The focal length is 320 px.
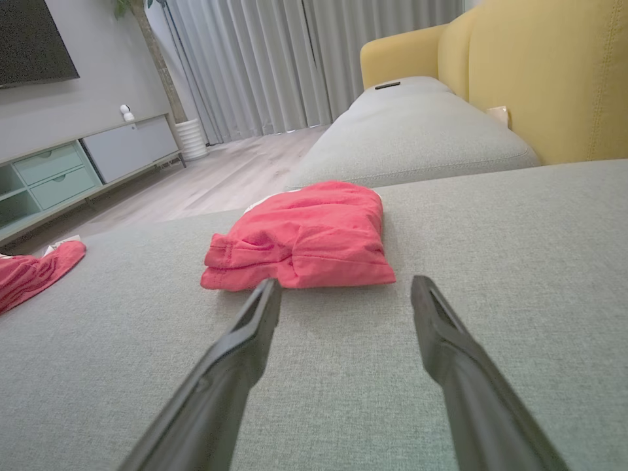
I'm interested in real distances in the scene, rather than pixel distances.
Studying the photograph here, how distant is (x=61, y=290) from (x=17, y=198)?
6.914ft

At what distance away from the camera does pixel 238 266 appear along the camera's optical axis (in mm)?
265

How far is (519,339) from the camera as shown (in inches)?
7.19

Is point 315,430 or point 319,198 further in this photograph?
point 319,198

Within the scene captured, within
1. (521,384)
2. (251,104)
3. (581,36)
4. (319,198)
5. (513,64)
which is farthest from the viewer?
(251,104)

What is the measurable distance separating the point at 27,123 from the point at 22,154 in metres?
0.608

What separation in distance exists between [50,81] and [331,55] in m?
2.477

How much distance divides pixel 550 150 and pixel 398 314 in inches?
24.37

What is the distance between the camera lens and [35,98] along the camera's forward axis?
2.407 m

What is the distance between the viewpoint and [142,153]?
2759 mm

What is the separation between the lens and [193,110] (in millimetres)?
4042

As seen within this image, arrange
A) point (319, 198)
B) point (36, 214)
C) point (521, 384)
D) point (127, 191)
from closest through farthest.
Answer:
point (521, 384)
point (319, 198)
point (36, 214)
point (127, 191)

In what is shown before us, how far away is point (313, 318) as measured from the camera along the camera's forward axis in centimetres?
24.1

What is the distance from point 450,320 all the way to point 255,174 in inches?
94.15

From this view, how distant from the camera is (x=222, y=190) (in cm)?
218.3

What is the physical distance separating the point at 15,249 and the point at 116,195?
0.859m

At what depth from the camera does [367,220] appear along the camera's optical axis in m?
0.261

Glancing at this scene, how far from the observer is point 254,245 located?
262 mm

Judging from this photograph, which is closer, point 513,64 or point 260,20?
point 513,64

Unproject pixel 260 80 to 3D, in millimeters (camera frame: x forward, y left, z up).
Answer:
(3832, 600, 1748)

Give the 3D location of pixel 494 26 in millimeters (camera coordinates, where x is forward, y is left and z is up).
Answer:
(1000, -565, 658)

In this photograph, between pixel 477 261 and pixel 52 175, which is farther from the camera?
pixel 52 175

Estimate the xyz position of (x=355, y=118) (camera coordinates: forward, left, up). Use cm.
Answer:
(117.2, -14.9, 41.4)
